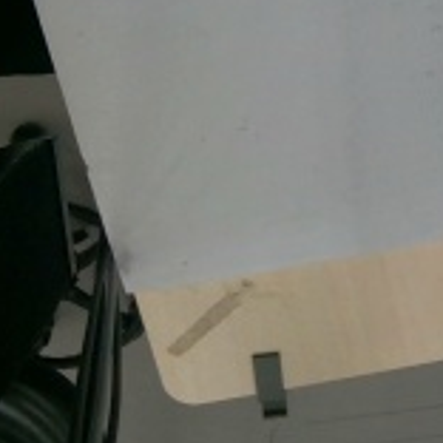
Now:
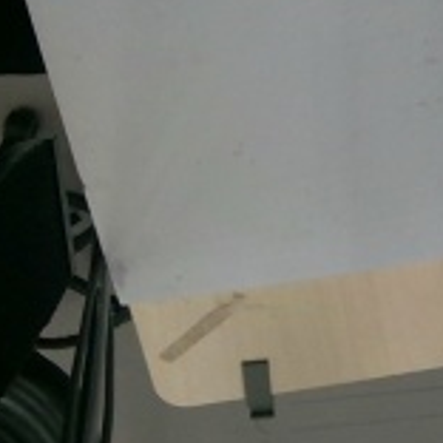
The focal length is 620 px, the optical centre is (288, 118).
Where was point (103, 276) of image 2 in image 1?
[108, 265]
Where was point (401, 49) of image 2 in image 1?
[406, 17]
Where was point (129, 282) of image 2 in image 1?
[135, 269]
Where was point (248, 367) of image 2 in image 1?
[259, 360]
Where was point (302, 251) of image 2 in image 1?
[311, 232]
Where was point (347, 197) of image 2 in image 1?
[356, 174]
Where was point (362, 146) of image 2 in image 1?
[369, 119]
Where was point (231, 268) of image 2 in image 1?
[239, 252]
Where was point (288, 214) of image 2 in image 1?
[296, 193]
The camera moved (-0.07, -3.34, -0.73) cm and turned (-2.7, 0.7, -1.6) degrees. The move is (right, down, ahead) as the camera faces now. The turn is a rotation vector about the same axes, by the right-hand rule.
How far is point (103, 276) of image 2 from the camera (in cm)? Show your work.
Match in image 1: (108, 265)
Lens distortion: small
With the camera's turn undone = (108, 265) rotated by (2.7, -0.7, 1.6) degrees = (98, 230)
Shift in y = 230 - 276 = -46 px
Pixels from centre = 230 - 118 = 112 px
Depth = (focal length * move down - pixels from centre * move ahead) / shift = (620 * (-3.34) - 112 * (-0.73)) / (-46) = (-2070.8 - (-81.76)) / (-46) = -1989.04 / (-46) = 43.2 cm
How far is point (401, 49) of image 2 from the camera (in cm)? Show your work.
Match in image 1: (406, 17)
Lens distortion: small
With the camera's turn undone = (406, 17) rotated by (2.7, -0.7, 1.6) degrees = (402, -10)
Shift in y = -10 - 49 = -59 px
Pixels from centre = -10 - 118 = -128 px
Depth = (focal length * move down - pixels from centre * move ahead) / shift = (620 * (-3.34) - (-128) * (-0.73)) / (-59) = (-2070.8 - 93.44) / (-59) = -2164.24 / (-59) = 36.7 cm
